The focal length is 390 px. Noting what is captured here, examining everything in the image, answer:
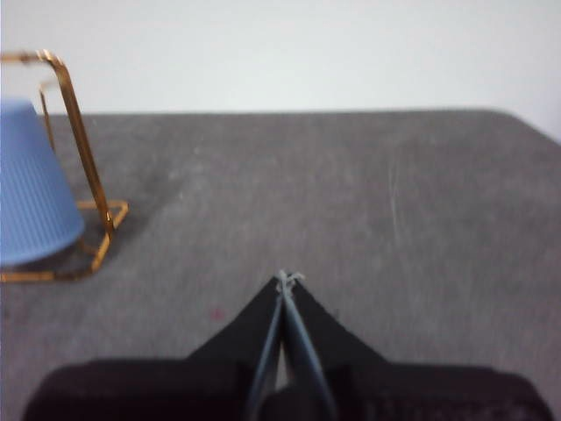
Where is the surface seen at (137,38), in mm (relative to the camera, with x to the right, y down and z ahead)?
(-258, -293, 681)

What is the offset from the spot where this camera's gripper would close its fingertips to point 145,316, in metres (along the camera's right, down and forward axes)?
(-0.107, 0.051, 0.174)

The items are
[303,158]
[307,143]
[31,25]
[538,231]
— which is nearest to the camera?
[538,231]

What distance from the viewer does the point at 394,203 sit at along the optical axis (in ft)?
1.447

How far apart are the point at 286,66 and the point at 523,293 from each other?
0.548 meters

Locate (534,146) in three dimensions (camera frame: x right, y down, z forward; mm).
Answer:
(363, -93, 585)

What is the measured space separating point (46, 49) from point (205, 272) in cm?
58.7

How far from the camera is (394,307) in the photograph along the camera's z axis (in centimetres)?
30.3

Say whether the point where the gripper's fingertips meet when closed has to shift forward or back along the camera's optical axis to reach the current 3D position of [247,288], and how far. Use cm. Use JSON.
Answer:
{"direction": "forward", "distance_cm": 20.0}

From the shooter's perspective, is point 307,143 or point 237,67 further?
point 237,67

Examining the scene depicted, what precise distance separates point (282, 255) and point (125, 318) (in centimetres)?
13.8

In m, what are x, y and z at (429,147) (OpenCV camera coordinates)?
(0.208, -0.090, 0.579)

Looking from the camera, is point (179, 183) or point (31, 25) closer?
point (179, 183)

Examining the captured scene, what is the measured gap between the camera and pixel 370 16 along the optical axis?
0.679 m

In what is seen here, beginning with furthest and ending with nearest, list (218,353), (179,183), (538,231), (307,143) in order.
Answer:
(307,143) > (179,183) > (538,231) > (218,353)

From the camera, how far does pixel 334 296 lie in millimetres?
314

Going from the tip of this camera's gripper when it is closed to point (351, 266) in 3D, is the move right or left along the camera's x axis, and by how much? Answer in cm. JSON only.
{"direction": "right", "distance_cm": 5.5}

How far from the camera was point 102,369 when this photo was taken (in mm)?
55

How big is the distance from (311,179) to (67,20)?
0.514 metres

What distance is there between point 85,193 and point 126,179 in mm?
50

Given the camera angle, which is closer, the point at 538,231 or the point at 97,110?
the point at 538,231

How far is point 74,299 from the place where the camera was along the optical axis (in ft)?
1.023

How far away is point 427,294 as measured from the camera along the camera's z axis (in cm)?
31.6

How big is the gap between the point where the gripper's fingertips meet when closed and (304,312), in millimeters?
22

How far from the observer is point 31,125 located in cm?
28.1

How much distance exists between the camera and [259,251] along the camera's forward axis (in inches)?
14.39

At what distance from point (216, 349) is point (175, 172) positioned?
1.492ft
